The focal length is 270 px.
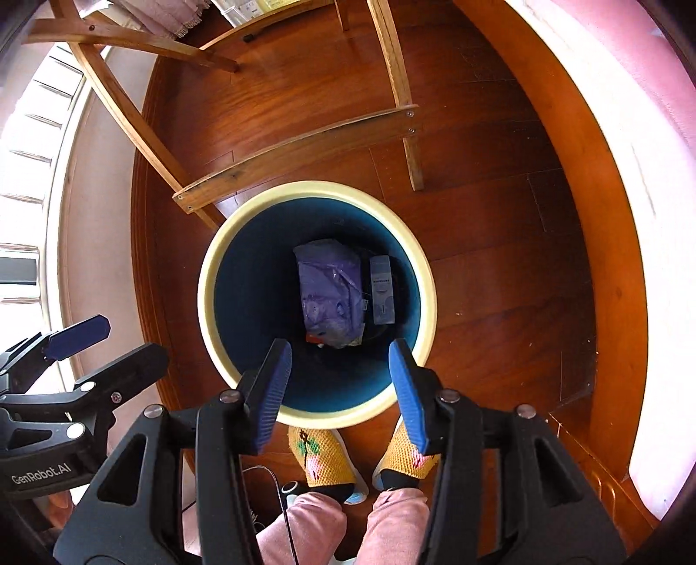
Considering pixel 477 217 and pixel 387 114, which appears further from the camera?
pixel 477 217

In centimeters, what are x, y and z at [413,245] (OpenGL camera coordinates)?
(5.8, 2.1, -21.0)

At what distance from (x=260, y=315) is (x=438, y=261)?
293mm

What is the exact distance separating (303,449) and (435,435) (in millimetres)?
481

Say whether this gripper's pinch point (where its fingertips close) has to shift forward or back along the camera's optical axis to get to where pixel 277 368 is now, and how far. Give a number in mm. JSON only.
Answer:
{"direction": "back", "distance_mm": 37}

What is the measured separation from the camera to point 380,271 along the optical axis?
1.378ft

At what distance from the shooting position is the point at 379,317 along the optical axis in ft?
1.37

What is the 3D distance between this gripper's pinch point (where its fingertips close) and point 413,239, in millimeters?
117

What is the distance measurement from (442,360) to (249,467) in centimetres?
53.8

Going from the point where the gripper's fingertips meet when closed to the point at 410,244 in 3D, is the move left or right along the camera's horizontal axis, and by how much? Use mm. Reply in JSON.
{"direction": "right", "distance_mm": 55}

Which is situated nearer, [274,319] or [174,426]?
[174,426]

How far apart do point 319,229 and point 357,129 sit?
0.460ft

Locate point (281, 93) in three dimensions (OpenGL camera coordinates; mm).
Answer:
(-138, 412, -508)

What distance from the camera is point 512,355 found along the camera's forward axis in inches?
15.38

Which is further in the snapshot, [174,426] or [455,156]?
[455,156]

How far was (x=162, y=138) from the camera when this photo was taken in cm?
60.0

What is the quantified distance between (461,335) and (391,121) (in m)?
0.35

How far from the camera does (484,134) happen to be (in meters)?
0.41

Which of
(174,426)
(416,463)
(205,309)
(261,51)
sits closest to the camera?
(174,426)

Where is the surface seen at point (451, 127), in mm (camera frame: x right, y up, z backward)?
(208, 271, -423)

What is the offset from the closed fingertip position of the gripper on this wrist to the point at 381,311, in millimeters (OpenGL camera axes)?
(63, -26, -288)

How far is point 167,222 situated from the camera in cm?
57.3

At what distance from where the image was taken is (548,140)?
370 millimetres

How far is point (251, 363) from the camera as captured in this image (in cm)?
28.1

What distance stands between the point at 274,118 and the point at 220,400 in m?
0.59

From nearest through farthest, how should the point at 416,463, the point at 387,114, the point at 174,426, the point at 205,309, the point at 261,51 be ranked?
the point at 174,426 → the point at 205,309 → the point at 387,114 → the point at 416,463 → the point at 261,51

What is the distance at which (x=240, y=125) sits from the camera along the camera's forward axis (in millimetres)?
529
